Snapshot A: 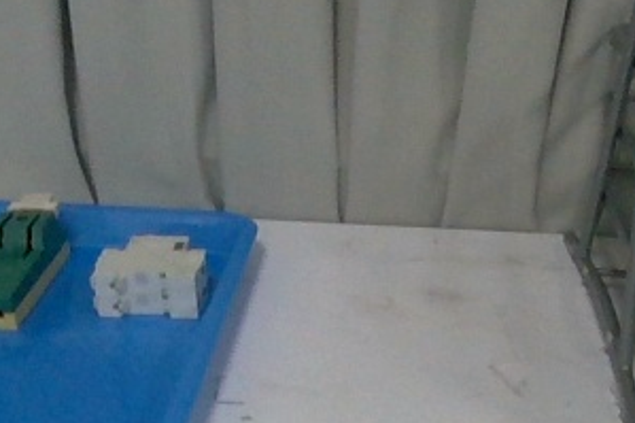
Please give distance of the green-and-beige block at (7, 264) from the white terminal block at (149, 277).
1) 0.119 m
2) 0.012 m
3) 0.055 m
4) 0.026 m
1
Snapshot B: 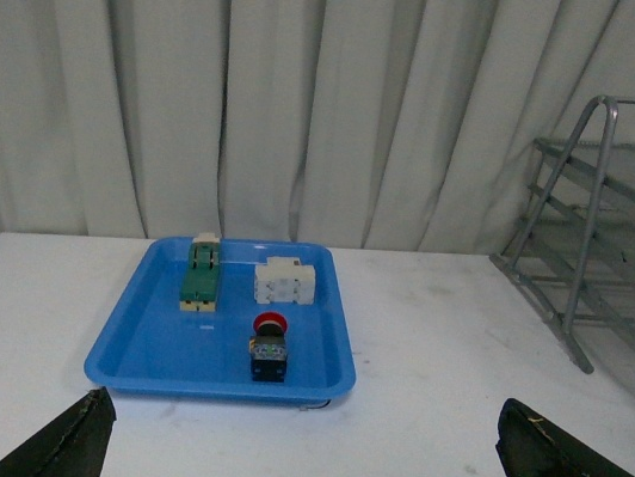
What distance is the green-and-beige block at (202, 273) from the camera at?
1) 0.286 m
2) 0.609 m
2
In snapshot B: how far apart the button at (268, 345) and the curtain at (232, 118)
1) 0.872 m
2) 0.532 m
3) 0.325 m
3
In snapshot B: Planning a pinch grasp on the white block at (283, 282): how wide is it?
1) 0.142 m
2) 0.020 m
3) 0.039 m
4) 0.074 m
4
